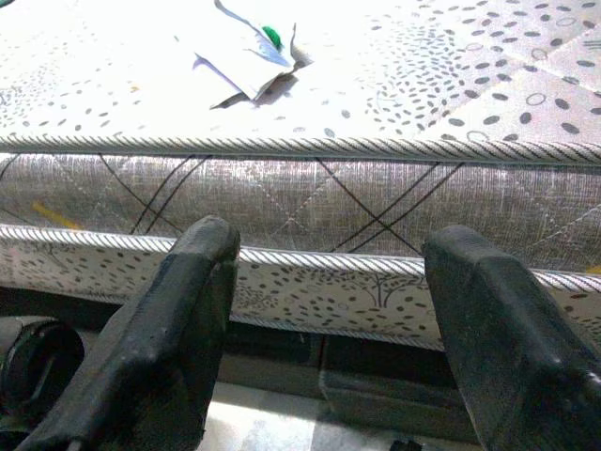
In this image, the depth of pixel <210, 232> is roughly 9 cm.
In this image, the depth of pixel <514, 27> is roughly 26 cm.
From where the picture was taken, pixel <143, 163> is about 25 cm away.
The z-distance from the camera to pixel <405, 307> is 28 cm.
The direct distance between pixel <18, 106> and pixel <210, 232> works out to 33 cm.
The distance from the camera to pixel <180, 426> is 7 cm.
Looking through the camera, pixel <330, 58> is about 27 cm away.
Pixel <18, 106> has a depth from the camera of 32 cm.
